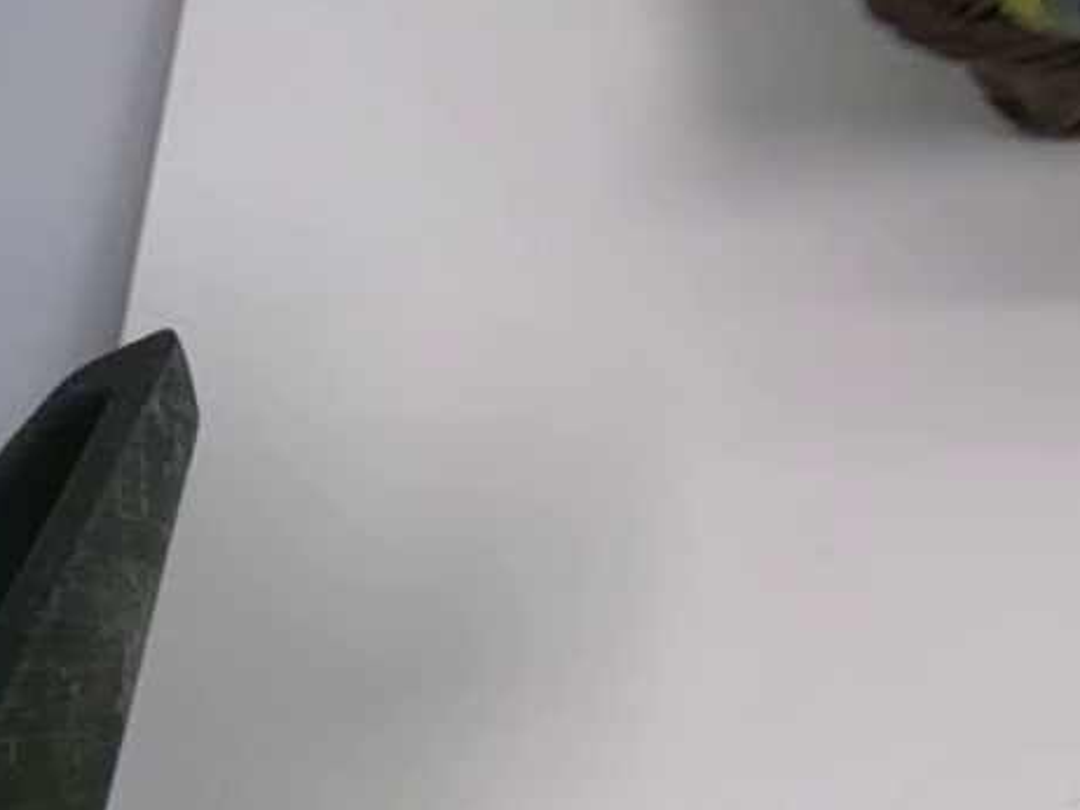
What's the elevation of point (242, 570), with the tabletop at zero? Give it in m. 0.00m
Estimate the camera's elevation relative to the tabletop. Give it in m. 0.37m
